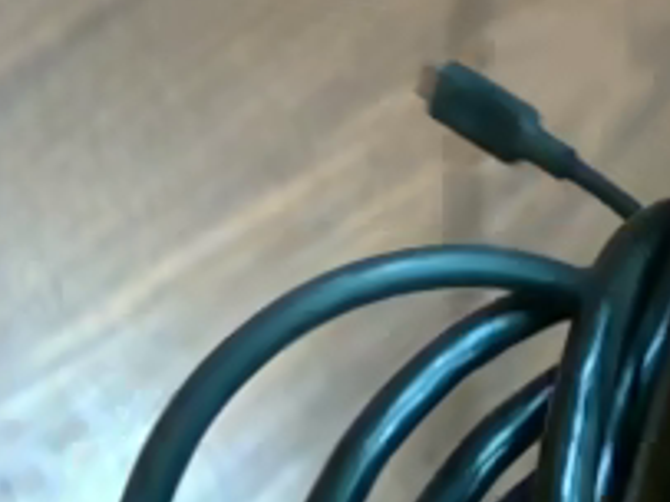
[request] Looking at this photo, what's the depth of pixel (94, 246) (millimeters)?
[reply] 398
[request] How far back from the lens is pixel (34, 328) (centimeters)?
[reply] 38.0
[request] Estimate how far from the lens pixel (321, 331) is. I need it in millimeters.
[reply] 393
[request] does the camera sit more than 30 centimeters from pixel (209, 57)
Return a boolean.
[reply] True
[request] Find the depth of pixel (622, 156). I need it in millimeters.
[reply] 458
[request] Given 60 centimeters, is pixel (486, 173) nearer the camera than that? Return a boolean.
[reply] True
